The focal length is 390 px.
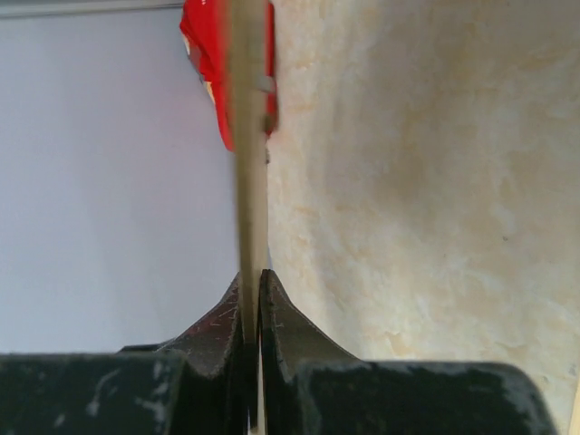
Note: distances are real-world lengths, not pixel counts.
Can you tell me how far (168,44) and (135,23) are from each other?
0.06 metres

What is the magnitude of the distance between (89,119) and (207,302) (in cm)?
38.2

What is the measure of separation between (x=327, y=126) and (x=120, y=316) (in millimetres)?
487

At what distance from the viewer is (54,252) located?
602mm

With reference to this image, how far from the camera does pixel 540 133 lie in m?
0.25

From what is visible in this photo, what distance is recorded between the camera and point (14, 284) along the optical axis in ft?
1.90

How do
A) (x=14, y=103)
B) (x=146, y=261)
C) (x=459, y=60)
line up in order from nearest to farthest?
(x=459, y=60)
(x=14, y=103)
(x=146, y=261)

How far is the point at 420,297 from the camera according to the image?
0.39 m

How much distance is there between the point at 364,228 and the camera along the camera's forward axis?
1.459 feet

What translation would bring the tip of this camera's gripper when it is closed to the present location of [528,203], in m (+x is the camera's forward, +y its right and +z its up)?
(0.125, 0.174, 0.031)

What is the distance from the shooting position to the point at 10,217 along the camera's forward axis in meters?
0.56

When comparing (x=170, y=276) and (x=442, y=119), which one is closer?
(x=442, y=119)

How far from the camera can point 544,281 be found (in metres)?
0.28

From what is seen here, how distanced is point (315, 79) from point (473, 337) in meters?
0.31

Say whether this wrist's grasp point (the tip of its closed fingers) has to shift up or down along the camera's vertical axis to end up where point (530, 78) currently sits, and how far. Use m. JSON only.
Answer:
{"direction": "up", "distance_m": 0.108}

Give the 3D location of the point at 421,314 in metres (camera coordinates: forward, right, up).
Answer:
(0.399, 0.132, -0.097)

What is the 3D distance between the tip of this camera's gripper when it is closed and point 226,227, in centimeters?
59.9

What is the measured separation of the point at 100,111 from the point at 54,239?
21.7 cm

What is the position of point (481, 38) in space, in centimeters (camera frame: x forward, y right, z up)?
(27.1, 12.9, 12.1)

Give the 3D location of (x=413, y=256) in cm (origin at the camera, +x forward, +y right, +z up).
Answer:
(38.8, 12.0, -3.8)

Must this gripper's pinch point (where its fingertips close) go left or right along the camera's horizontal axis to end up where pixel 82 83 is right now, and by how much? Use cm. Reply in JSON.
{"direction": "left", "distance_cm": 30.8}

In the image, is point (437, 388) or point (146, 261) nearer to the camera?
point (437, 388)

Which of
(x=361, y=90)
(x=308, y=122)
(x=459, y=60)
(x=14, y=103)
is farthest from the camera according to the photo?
(x=14, y=103)

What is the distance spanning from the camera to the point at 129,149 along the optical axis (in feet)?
2.08

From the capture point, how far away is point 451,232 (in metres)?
0.34
